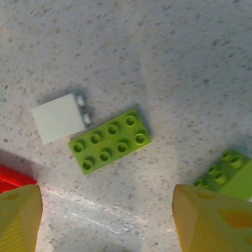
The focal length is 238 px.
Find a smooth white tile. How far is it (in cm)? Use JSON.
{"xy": [58, 118], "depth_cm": 19.3}
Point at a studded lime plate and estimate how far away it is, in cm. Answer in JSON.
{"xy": [110, 141], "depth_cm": 19.4}
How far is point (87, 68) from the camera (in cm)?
20.4
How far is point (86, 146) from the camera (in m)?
0.20
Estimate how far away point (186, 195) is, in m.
0.08
